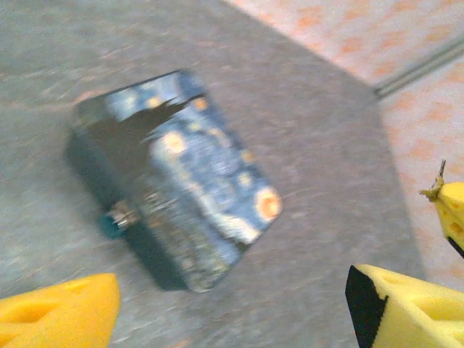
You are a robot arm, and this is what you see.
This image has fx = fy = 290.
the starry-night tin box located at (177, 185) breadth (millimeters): 150
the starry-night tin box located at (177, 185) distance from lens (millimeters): 233
